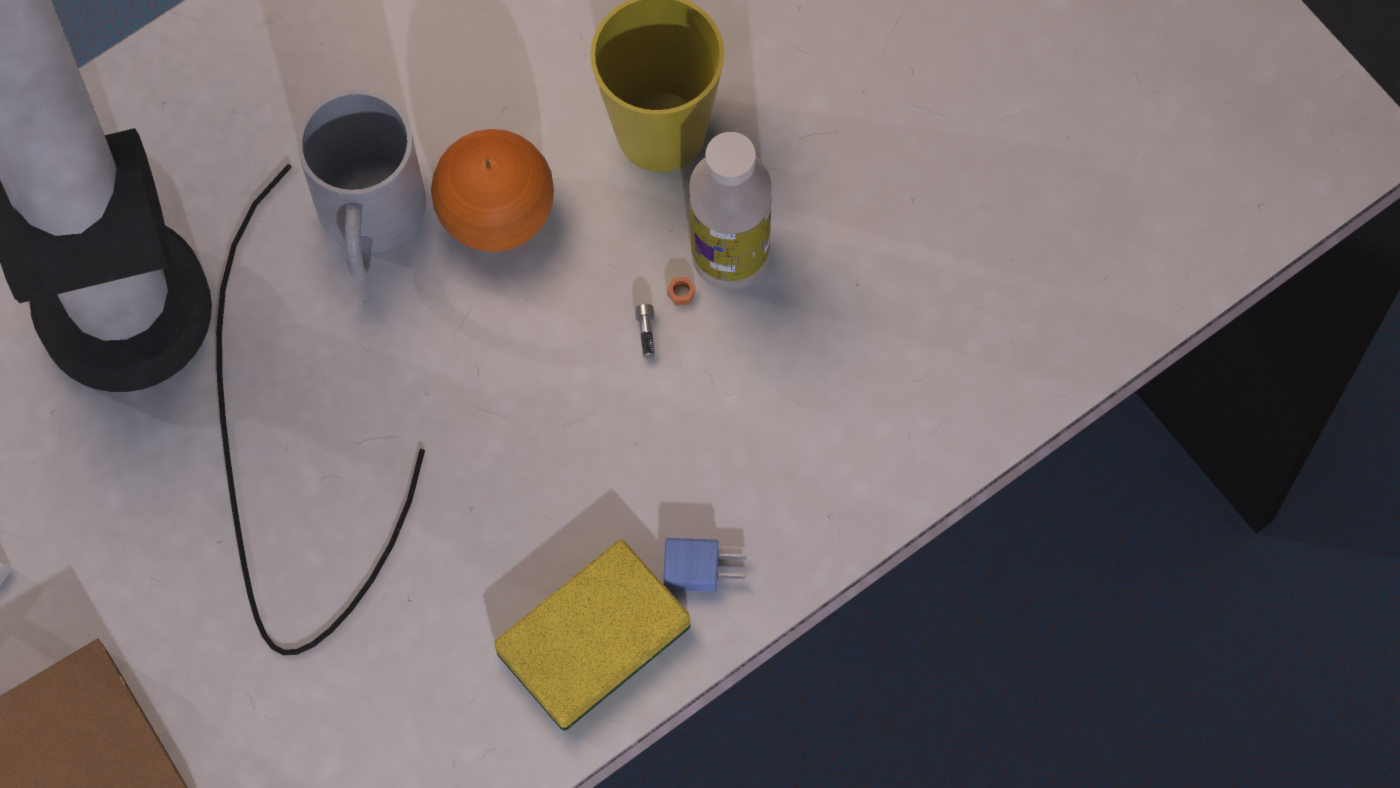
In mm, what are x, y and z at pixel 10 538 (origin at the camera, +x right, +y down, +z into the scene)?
(-433, 91, 1904)

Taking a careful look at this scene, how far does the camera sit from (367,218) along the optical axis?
1.92 meters

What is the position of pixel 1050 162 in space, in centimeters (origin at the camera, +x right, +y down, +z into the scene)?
(23.0, -15.2, 198.7)

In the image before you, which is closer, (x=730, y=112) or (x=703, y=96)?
(x=703, y=96)

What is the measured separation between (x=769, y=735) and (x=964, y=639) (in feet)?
0.64

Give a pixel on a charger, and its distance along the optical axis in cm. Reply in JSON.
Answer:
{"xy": [695, 564], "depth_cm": 187.5}

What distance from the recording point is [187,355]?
193.1cm

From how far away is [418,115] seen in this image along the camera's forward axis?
2.00m

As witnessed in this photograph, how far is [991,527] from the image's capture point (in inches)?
107.56

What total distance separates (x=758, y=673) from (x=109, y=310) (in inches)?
38.10

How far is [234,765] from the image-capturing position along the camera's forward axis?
6.076ft

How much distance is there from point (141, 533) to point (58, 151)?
0.30 metres

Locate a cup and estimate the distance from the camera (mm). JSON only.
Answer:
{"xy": [658, 75], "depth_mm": 1983}

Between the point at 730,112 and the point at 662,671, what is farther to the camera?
the point at 730,112

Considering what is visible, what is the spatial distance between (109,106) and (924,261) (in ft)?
1.80

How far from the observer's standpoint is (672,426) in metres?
1.93

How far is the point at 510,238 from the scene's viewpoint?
6.314 feet

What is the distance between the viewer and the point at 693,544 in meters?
1.88
